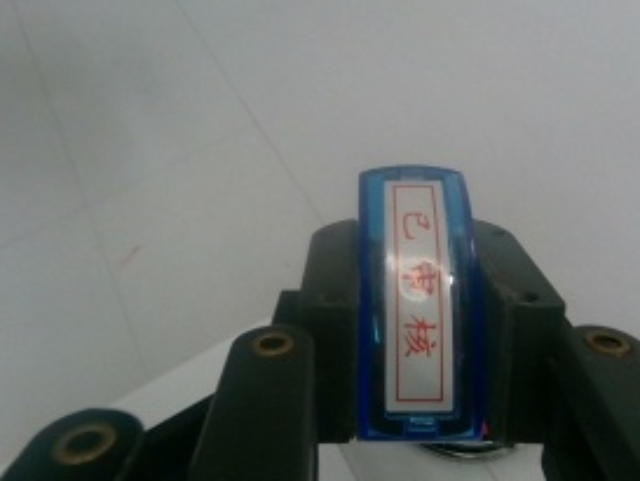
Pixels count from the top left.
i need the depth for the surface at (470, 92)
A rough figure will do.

approximately 10 inches

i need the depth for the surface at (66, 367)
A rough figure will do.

approximately 8 inches

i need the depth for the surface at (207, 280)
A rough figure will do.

approximately 9 inches

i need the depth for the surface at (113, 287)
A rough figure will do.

approximately 9 inches

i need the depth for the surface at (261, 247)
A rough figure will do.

approximately 9 inches

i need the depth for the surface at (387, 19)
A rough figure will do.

approximately 11 inches

